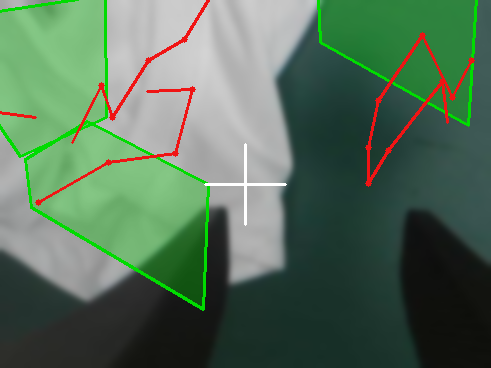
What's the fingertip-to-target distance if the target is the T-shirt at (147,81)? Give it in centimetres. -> The gap is 12.3 cm.
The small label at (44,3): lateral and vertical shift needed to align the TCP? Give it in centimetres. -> Shift it 10.6 cm to the left and 4.8 cm up.
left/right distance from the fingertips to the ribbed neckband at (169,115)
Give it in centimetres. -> Close to 6.4 cm to the left.
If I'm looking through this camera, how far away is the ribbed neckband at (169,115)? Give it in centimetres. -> I'd estimate 21.3 cm.
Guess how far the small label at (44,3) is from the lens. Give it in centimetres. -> Roughly 19.1 cm.
